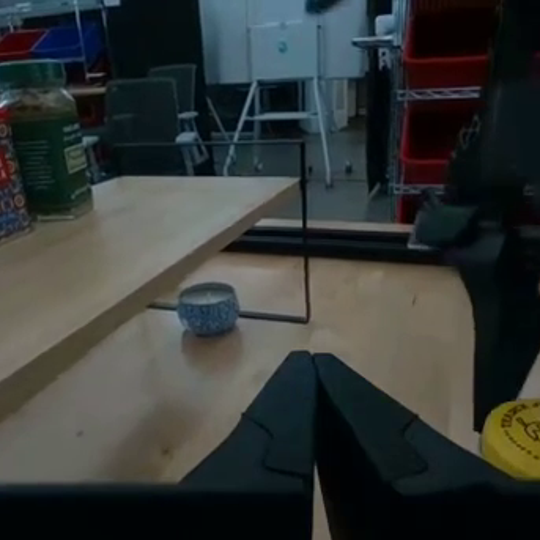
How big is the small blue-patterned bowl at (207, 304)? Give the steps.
Actual span ≈ 6.1 cm
Opposite edges: (177, 309), (238, 309)
Span in the image = 238 − 177 = 61 px
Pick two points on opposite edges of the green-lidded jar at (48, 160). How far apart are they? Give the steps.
Actual span ≈ 10.8 cm
Opposite edges: (28, 61), (61, 218)
Span in the image = √((61 − 28)² + (218 − 61)²) = 160 px
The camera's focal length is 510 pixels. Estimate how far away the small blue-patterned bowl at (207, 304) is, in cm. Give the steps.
Distance = focal length × actual span / span in the image = 510 × 6.1 / 61 = 51.0 cm
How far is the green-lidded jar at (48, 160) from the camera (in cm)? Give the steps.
Distance = focal length × actual span / span in the image = 510 × 10.8 / 160 = 34.4 cm
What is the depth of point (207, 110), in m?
3.60
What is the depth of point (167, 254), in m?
0.29
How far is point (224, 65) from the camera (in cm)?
428.9
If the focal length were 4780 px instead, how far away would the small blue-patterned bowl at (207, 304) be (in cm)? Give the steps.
Distance = focal length × actual span / span in the image = 4780 × 6.1 / 61 = 478.0 cm
